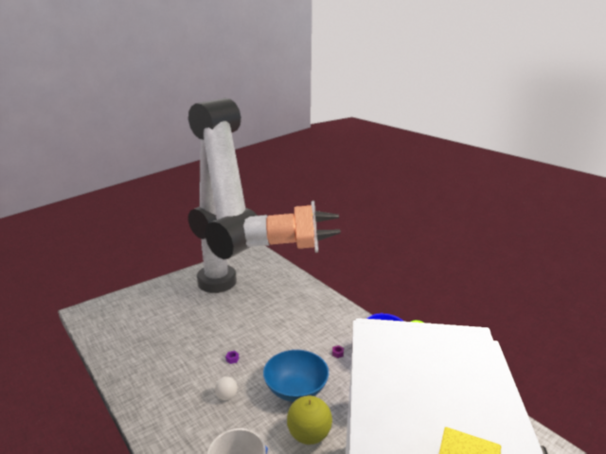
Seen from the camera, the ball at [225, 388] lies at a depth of 879 millimeters.
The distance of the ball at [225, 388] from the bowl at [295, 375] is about 153 millimeters.
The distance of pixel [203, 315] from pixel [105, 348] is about 232 millimeters.
